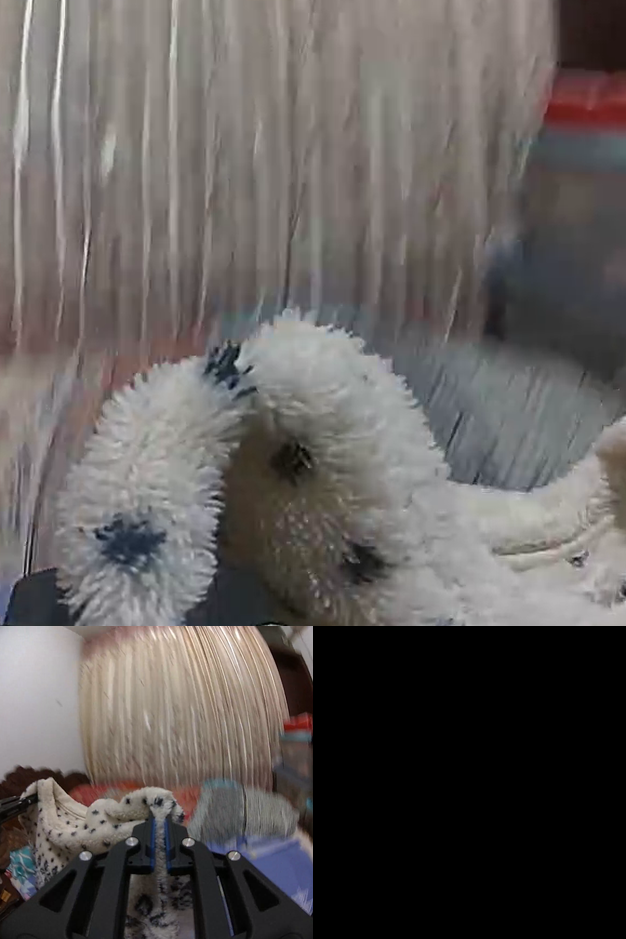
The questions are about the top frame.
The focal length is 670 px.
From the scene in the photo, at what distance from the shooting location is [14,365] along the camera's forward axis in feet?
2.913

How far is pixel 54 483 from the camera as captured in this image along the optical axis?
73.9cm

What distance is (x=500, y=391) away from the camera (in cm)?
100.7

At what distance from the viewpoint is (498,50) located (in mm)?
1575

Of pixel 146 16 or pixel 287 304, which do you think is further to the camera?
pixel 287 304

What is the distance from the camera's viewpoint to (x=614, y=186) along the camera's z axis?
4.324 feet

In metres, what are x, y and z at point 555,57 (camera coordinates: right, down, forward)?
(0.698, -0.683, 1.652)

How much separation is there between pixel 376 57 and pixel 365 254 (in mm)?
465

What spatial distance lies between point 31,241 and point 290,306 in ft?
2.003

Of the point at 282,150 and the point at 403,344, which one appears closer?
the point at 403,344

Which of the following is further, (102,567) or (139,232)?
(139,232)

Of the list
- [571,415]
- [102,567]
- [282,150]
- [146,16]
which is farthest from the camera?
[282,150]

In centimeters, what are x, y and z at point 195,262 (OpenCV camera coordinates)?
(-25.7, -11.0, 144.4)

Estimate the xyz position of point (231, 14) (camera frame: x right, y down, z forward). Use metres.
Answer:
(-0.144, -0.631, 1.302)

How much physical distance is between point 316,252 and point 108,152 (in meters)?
0.525

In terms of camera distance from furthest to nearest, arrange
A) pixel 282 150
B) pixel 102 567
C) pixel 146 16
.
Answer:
pixel 282 150 → pixel 146 16 → pixel 102 567

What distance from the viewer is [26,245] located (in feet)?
4.199

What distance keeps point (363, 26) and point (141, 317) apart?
2.740 ft

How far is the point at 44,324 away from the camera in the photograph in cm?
133.9

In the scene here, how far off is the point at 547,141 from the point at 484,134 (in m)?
0.178

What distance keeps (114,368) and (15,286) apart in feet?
1.664

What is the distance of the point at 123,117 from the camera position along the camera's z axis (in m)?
1.288

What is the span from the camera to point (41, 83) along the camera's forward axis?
119.8cm
